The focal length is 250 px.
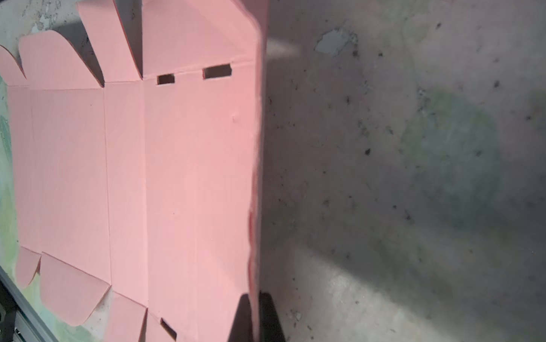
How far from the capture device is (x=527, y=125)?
96 millimetres

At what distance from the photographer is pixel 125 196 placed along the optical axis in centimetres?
16.8

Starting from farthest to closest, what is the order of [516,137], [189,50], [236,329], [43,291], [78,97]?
[43,291] > [78,97] > [189,50] > [516,137] > [236,329]

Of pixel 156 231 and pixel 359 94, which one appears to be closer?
pixel 359 94

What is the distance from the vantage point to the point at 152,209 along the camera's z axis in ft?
0.510

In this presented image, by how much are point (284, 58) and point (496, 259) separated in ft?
0.378

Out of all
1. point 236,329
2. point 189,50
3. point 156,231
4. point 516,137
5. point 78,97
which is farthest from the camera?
point 78,97

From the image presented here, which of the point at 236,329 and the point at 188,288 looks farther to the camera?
the point at 188,288

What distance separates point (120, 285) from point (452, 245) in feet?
0.669

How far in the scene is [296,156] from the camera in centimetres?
12.8

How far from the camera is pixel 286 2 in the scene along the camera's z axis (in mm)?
120

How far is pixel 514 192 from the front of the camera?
0.100 meters

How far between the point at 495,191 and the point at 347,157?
2.09 inches

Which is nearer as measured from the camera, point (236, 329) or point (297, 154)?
point (236, 329)

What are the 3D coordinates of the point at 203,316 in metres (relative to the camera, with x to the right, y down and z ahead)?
(-0.038, 0.072, 0.137)

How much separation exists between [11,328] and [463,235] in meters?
0.428

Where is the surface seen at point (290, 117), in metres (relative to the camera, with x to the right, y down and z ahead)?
(0.008, -0.025, 0.126)

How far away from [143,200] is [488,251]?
0.572ft

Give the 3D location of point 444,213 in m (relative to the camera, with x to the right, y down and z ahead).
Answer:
(0.068, 0.015, 0.108)

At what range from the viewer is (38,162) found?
210 millimetres

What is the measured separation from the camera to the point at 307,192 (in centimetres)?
12.8

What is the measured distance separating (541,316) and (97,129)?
0.808 ft

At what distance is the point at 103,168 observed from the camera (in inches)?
6.88
